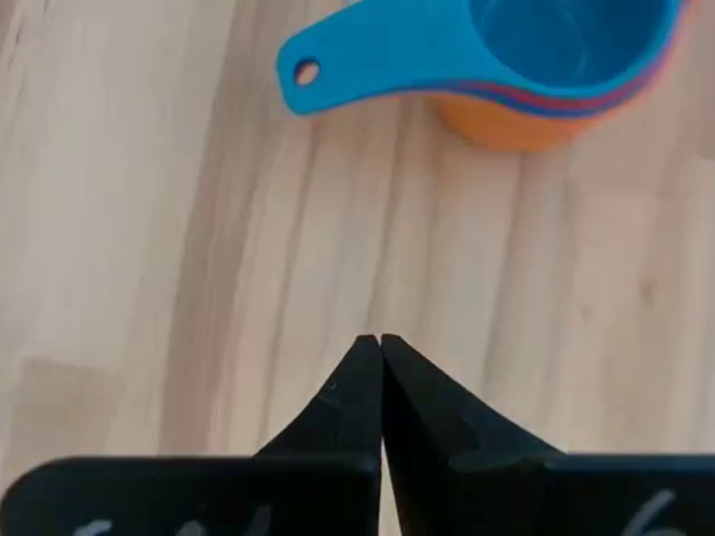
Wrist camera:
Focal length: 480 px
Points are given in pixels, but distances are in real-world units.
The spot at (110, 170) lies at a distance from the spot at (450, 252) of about 164 millimetres.
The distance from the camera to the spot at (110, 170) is 221 millimetres.
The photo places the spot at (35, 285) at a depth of 217 millimetres.
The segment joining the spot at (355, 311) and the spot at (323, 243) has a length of 34 millimetres.
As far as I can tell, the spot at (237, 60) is 224 millimetres from the camera.
